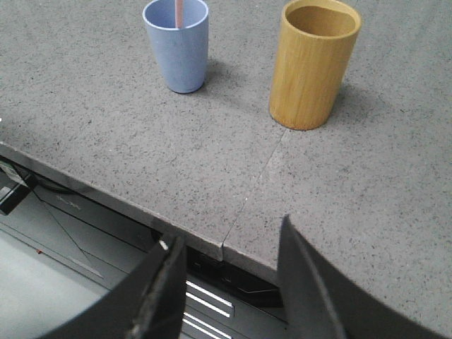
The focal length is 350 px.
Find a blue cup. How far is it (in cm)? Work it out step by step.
Location: (179, 49)
Endpoints: (151, 46), (207, 46)
Size in pixels = 207 − 151 = 56 px
Actual size ≈ 7.0 cm
Depth = focal length × actual size ÷ size in pixels = 350 × 7.0 ÷ 56 = 43.8 cm
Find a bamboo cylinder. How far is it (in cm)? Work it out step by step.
Location: (308, 94)
Endpoints: (276, 59), (345, 69)
Size in pixels = √((345 − 276)² + (69 − 59)²) = 70 px
Actual size ≈ 7.4 cm
Depth = focal length × actual size ÷ size in pixels = 350 × 7.4 ÷ 70 = 37.0 cm
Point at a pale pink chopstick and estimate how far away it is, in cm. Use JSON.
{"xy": [179, 21], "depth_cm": 40.1}
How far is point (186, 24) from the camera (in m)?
0.463
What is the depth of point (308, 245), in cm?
9.8
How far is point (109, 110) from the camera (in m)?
0.466
